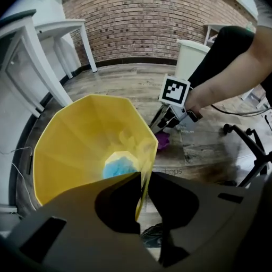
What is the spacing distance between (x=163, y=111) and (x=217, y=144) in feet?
1.493

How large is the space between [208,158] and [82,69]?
1991 mm

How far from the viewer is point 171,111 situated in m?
0.201

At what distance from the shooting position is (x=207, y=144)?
35.9cm

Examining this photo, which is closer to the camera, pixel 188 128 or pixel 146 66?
pixel 188 128

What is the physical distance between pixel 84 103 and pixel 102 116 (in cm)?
4.4

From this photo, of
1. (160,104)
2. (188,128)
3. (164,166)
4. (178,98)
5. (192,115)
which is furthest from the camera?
(160,104)

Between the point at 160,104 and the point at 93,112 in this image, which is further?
the point at 160,104

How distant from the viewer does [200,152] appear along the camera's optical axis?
34.9 centimetres

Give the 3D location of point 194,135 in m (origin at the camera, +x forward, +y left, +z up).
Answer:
(0.390, -0.335, 0.000)

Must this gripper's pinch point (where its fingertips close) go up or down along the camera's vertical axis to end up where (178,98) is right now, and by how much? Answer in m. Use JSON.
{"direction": "up", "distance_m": 0.144}

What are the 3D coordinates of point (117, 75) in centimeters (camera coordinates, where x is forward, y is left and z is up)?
(79.0, 23.1, 70.3)

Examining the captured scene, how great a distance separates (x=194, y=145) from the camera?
0.368 meters

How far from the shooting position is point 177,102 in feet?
0.565

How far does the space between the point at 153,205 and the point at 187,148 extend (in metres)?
0.318

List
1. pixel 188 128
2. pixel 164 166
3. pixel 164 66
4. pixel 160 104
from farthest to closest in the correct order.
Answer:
1. pixel 164 66
2. pixel 160 104
3. pixel 188 128
4. pixel 164 166

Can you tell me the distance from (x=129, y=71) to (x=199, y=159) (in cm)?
109.2

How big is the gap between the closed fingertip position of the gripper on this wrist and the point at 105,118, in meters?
0.133

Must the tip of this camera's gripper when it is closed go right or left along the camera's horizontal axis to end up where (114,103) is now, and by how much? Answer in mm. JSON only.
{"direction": "left", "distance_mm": 60}

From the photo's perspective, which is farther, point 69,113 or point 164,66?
point 164,66

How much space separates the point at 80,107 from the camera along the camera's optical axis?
140 millimetres

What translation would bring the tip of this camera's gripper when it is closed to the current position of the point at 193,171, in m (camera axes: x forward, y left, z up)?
(0.205, -0.255, -0.127)

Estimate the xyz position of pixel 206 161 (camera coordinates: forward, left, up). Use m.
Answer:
(0.325, -0.370, -0.138)

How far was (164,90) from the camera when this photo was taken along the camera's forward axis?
6.66 inches

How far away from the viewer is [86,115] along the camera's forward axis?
15.3 cm

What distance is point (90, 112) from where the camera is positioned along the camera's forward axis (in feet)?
0.505

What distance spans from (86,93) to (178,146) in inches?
35.19
